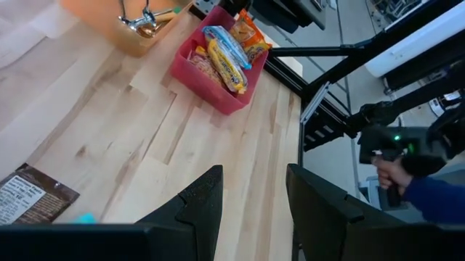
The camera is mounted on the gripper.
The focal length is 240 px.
What distance lies between the brown spice packet and the tips of the gripper?
1. 327 mm
2. 150 mm
Answer: 1. 327 mm
